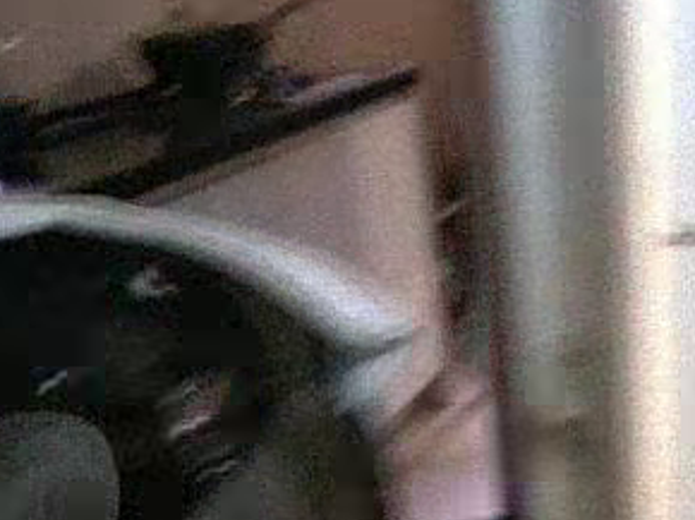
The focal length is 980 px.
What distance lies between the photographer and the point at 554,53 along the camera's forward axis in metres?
0.339

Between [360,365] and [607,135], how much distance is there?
0.117 m

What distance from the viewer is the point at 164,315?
0.345m

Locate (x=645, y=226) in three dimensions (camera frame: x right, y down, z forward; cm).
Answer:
(10.8, -1.2, 35.7)

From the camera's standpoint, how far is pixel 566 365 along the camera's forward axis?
0.380 meters

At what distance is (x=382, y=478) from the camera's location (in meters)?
0.337

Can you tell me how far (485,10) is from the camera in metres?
0.342

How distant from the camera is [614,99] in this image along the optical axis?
340 mm

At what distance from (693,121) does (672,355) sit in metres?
0.090

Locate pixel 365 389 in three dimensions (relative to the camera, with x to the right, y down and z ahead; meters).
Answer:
(0.006, 0.045, 0.332)

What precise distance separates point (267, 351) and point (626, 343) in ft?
0.462

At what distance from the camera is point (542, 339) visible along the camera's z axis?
14.99 inches

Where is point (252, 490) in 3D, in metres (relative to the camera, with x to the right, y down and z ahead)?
(-0.027, 0.066, 0.275)

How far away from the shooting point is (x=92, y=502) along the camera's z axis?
0.096m

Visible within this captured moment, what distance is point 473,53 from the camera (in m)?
0.350
